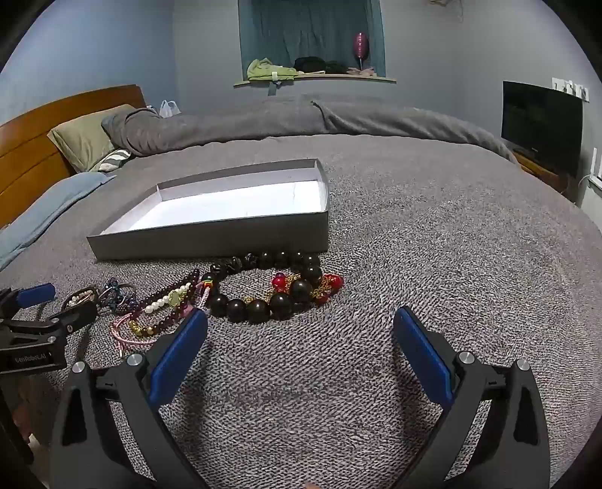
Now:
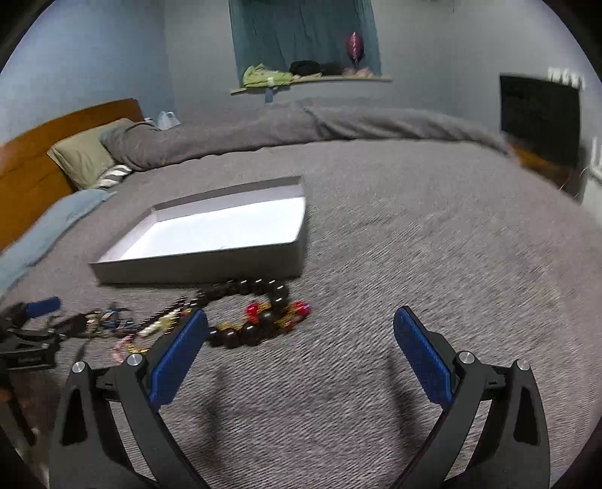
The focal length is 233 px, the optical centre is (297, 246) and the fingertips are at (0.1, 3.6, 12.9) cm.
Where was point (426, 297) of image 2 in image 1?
[455, 272]
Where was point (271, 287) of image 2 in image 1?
[299, 259]
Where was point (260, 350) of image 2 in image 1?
[293, 323]
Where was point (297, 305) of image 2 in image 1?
[328, 277]
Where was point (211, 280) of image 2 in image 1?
[227, 253]
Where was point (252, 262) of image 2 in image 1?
[275, 235]
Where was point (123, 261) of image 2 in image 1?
[126, 233]
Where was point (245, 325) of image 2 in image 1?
[274, 297]
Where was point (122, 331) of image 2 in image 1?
[123, 308]
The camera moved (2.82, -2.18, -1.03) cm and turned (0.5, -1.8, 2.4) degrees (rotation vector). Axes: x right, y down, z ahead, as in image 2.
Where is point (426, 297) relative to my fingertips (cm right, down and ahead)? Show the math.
Match in image 1: (455, 272)
Lens distortion: too large to triangulate
Depth by eye ≈ 15.0 cm
Right of the camera ≈ 9.5 cm
Down from the camera ≈ 3.7 cm
From the fingertips = (right, down, depth) - fingertips = (9.5, 3.7, 15.0) - (0.1, 3.6, 12.9) = (9.4, 0.1, 2.1) cm
Between the fingers? no
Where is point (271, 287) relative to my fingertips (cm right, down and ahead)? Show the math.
Match in image 1: (299, 259)
Lens distortion: small
Without the rotation = (299, 259) rotated by (-0.5, 1.8, -2.4) degrees = (307, 261)
Parallax in x = 307 - 271 = 36 px
Pixels from centre = 307 - 297 = 10 px
Depth = (focal length × move right - pixels from centre × move ahead) / parallax = (233 × 2.82 - 10 × (-1.03)) / 36 = (657.06 - (-10.3)) / 36 = 667.36 / 36 = 18.5 cm
Right of the camera = (x - centre x) × depth / focal length = (271 - 297) × 18.5 / 233 = -2.1 cm
Down from the camera = (y - centre y) × depth / focal length = (287 - 246) × 18.5 / 233 = 3.3 cm
From the fingertips = (right, down, depth) - fingertips = (-2.1, 3.3, 18.5) - (0.1, 3.6, 12.9) = (-2.2, -0.3, 5.6) cm
Between the fingers? no
